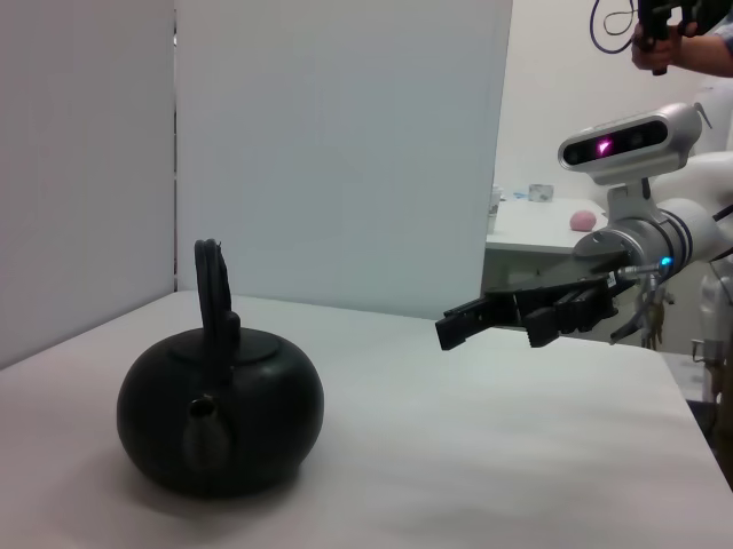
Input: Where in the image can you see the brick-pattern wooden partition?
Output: not visible
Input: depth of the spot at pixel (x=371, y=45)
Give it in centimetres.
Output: 81.2
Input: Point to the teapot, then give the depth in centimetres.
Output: (x=219, y=418), 36.9 cm
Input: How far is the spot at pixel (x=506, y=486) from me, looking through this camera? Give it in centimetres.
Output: 47.6
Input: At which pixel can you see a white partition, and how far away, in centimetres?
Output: (x=345, y=150), 84.9 cm
